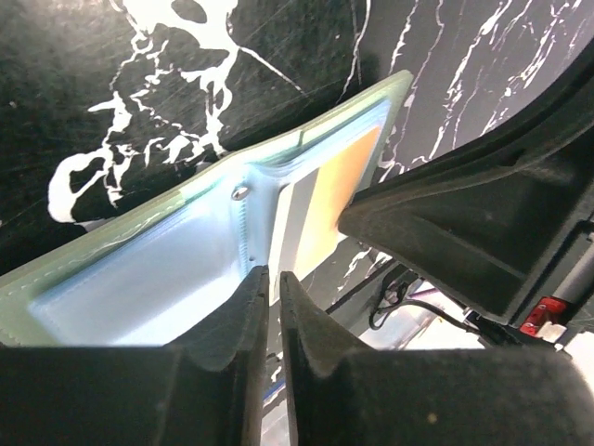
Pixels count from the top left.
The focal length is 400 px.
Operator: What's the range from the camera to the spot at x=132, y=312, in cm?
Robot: 12.8
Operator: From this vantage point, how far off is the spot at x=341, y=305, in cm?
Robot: 33.6
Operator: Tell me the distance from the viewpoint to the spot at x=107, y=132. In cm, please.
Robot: 9.2
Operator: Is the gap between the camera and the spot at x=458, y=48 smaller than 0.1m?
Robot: No
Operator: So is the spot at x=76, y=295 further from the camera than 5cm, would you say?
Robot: Yes
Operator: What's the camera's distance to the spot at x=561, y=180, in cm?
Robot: 12.9
